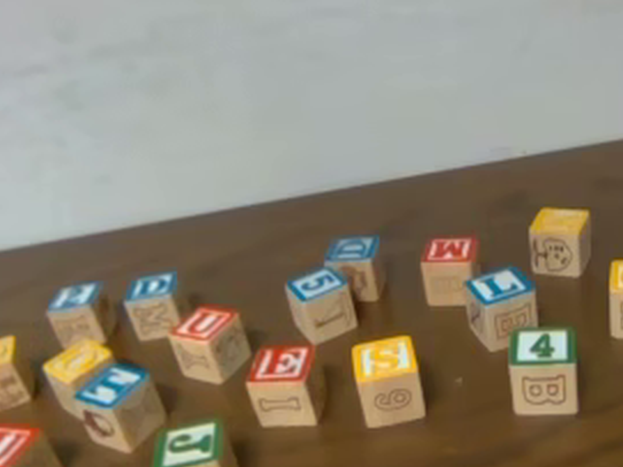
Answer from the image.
Query: Facing the camera, which way do I nudge the green-faced cube located at column 543, row 346 so it gets nearer the red-faced cube located at column 288, row 380, my right or left?
Result: Right.
Query: Would a gripper moving from the green-faced cube located at column 543, row 346 to the red-faced cube located at column 288, row 380 need to go rightward in the frame?
Result: No.
